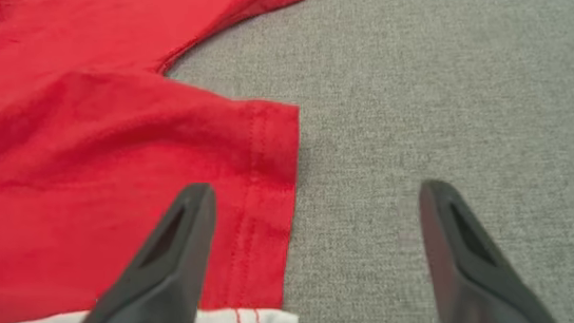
Which is the more distant of the surface at (273, 114) and the surface at (261, 94)? Answer in JSON.

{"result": "surface at (261, 94)"}

Which one is more distant from the lens: the surface at (158, 136) or the surface at (81, 39)? Answer in JSON.

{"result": "surface at (81, 39)"}

what depth is the surface at (242, 202) at
(in centimeters) Answer in JSON.

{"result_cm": 18.6}

Let me know the depth of the surface at (291, 94). (in centimeters) Answer in JSON.

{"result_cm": 23.4}

What's the depth to the surface at (203, 102) (centimeters)? Answer in JSON.

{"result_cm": 19.1}

Find the distance between the surface at (291, 94) and the surface at (261, 94). (in centimeters) Answer in JSON.

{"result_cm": 1.4}

